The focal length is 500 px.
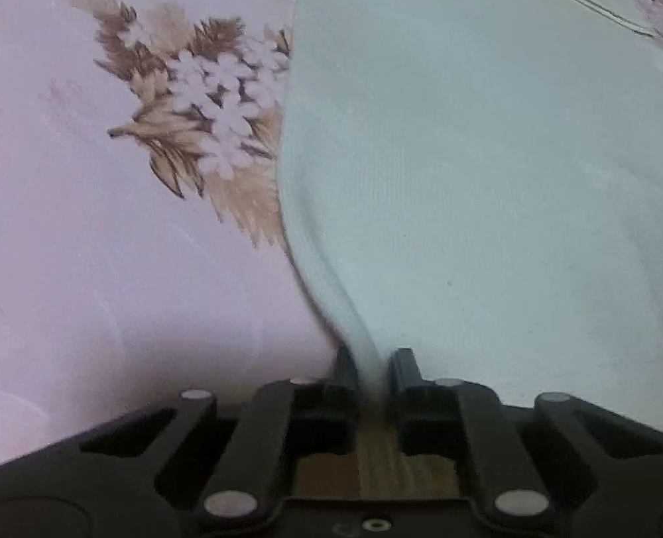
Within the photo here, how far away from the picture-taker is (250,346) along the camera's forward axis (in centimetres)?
15.9

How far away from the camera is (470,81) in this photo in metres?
0.256

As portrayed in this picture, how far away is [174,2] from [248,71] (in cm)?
6.6

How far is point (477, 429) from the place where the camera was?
86mm

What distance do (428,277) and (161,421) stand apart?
0.402ft

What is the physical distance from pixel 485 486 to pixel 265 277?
0.118 m

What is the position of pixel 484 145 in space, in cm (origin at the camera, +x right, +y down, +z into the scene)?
(7.6, -6.2, 23.4)

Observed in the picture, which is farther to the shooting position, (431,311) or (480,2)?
(480,2)

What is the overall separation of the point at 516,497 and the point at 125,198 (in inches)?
6.18

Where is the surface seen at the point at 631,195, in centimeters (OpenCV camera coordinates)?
(18.0, -4.3, 25.8)

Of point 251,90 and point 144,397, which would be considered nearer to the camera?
point 144,397

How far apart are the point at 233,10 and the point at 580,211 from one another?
0.691 ft

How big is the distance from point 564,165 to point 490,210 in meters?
0.073

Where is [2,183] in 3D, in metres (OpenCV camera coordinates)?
(-0.124, -0.030, 0.154)

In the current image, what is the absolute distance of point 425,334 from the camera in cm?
17.4

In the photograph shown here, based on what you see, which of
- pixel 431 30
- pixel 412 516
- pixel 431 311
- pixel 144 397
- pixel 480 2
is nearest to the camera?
pixel 412 516

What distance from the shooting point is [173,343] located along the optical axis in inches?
5.95

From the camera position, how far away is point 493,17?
0.303 meters

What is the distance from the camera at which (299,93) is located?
0.704 feet

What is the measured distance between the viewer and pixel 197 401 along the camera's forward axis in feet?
0.328

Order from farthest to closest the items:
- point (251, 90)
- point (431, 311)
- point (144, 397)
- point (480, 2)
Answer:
point (480, 2) > point (251, 90) > point (431, 311) > point (144, 397)

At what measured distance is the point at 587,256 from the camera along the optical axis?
0.723ft

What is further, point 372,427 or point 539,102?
point 539,102
